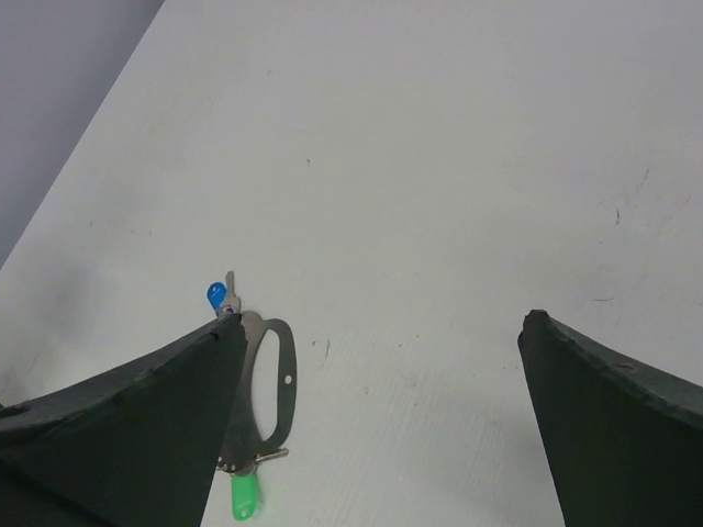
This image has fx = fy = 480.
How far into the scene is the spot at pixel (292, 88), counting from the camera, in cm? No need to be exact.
59 centimeters.
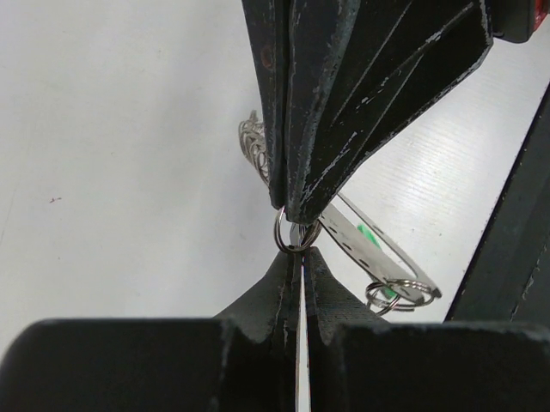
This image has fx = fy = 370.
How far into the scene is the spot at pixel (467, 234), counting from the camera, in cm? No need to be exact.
37 centimeters.
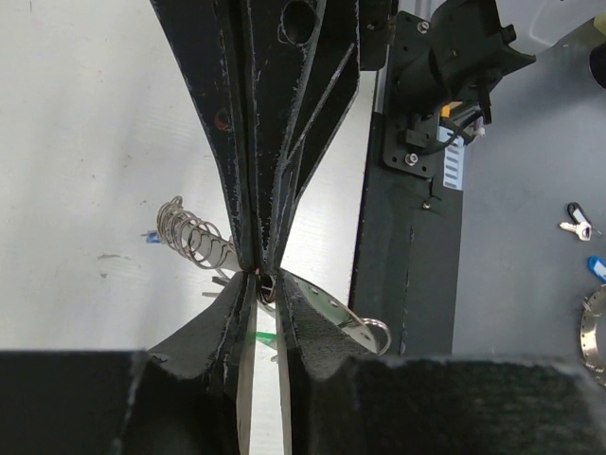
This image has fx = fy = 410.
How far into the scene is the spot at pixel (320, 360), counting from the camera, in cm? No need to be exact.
7 centimeters.
